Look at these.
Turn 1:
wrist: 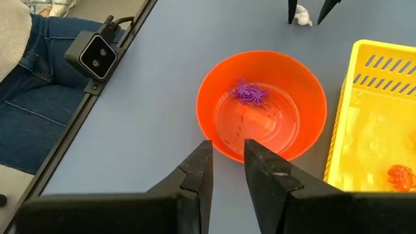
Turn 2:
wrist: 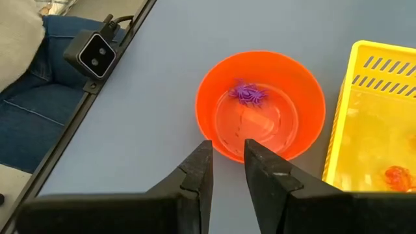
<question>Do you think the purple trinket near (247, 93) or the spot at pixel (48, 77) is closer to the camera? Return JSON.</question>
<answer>{"estimate": "purple trinket near (247, 93)"}</answer>
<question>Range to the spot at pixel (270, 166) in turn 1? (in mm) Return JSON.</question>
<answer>{"estimate_mm": 74}</answer>
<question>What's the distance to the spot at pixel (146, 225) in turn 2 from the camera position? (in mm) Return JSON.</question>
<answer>{"estimate_mm": 36}</answer>
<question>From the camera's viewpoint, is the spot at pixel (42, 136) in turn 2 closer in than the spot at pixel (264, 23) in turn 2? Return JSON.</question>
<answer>{"estimate": false}</answer>
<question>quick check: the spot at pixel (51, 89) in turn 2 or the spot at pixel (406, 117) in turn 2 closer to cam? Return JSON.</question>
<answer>{"estimate": "spot at pixel (406, 117) in turn 2"}</answer>
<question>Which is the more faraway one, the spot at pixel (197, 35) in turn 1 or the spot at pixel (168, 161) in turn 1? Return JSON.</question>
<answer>{"estimate": "spot at pixel (197, 35) in turn 1"}</answer>
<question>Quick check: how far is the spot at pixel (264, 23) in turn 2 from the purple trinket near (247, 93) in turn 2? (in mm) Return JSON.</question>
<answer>{"estimate_mm": 118}</answer>
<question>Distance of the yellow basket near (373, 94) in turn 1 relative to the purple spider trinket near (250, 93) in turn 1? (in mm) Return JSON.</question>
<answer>{"estimate_mm": 130}</answer>
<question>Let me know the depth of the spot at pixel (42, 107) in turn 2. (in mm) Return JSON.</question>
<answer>{"estimate_mm": 412}</answer>
